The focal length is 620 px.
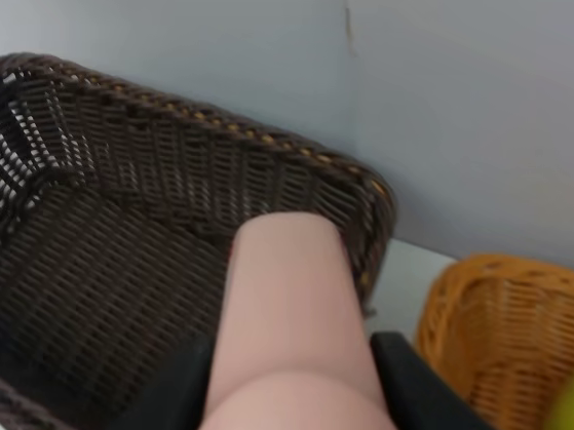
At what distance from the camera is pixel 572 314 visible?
0.330 m

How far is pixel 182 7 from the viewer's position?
0.356m

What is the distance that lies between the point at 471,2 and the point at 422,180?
0.405 ft

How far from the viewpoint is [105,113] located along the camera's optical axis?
0.393 meters

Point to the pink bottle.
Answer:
(283, 299)

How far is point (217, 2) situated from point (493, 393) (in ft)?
0.854

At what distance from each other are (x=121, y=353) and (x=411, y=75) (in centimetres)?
23.9

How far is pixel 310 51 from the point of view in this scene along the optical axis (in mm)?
332

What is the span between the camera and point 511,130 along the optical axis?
288mm

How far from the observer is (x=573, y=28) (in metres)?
0.230

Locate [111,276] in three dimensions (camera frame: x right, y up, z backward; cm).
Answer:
(-11.7, -4.1, -41.2)

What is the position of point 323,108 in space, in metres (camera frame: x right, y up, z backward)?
(0.022, 0.063, -0.362)

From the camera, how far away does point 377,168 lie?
0.359m

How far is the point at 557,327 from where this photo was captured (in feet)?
1.108

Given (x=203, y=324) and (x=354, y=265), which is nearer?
(x=354, y=265)

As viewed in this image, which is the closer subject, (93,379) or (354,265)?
(354,265)

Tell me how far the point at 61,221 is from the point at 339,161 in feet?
0.718

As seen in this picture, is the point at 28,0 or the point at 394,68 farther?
the point at 28,0
